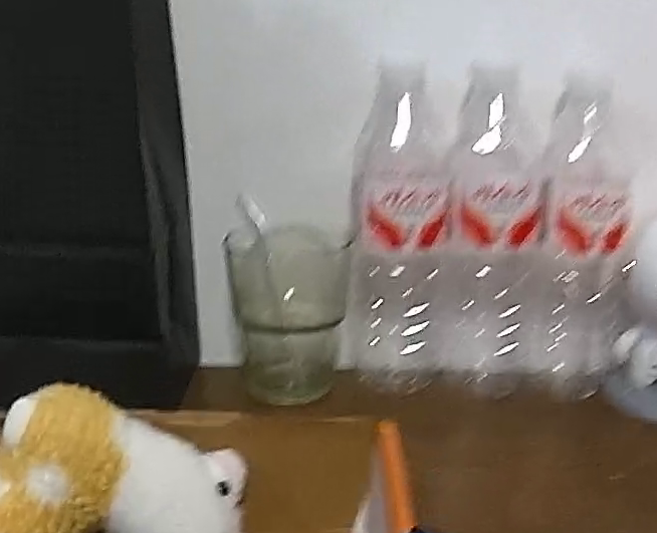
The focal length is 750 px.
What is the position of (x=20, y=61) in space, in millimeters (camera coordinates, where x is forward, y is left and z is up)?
(402, 174, 125)

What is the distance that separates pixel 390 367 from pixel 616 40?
291 millimetres

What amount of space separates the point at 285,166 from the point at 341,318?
117mm

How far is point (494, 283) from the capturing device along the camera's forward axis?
50.1cm

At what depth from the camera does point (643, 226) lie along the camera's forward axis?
52.7 cm

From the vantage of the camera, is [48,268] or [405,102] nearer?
[48,268]

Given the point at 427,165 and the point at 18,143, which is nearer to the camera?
the point at 18,143

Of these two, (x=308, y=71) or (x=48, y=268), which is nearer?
(x=48, y=268)

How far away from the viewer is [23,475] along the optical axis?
0.287 m

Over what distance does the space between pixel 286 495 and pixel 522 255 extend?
235 mm

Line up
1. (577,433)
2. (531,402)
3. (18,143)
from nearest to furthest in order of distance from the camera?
1. (18,143)
2. (577,433)
3. (531,402)

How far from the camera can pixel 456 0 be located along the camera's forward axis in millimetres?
493

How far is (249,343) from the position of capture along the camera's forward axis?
20.32 inches

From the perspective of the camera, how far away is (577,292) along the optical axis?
50.3cm

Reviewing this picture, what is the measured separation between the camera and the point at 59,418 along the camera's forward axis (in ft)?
0.966

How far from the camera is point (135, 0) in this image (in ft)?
1.283

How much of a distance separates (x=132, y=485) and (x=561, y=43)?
1.334 ft

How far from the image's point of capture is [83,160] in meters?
0.415

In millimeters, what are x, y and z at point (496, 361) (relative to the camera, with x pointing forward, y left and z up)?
(536, -124, -66)

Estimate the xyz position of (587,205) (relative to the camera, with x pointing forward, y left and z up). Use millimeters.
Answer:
(475, -173, 43)

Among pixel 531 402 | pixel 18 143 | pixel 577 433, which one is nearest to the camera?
pixel 18 143

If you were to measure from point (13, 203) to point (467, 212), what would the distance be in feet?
0.938

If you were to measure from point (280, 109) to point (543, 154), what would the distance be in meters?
0.185
